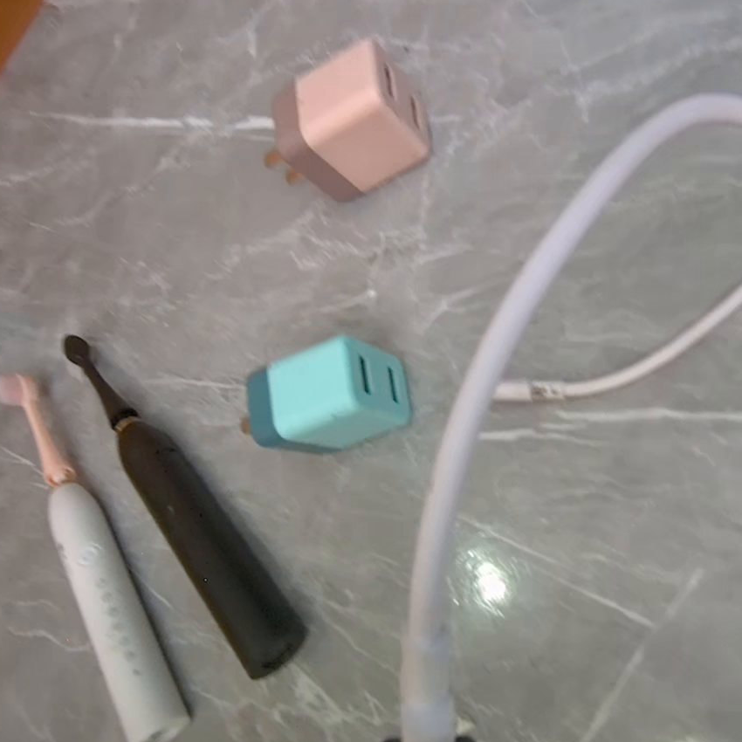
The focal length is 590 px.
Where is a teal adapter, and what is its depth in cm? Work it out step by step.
Location: (329, 395)
Edge pixels: (248, 429), (403, 368)
Apparent size = √((403 − 248)² + (429 − 368)²) = 167 px
Real size ≈ 5.8 cm
Depth = focal length × real size / apparent size = 590 × 5.8 / 167 = 20.5 cm
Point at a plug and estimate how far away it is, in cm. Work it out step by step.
Location: (353, 133)
Edge pixels: (287, 164), (414, 87)
Apparent size = √((414 − 287)² + (164 − 87)²) = 149 px
Real size ≈ 5.4 cm
Depth = focal length × real size / apparent size = 590 × 5.4 / 149 = 21.4 cm
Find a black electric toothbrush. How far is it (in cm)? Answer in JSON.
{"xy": [253, 614], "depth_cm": 22.8}
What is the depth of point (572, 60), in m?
0.20
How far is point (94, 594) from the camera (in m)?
0.27
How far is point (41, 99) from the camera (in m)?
0.39
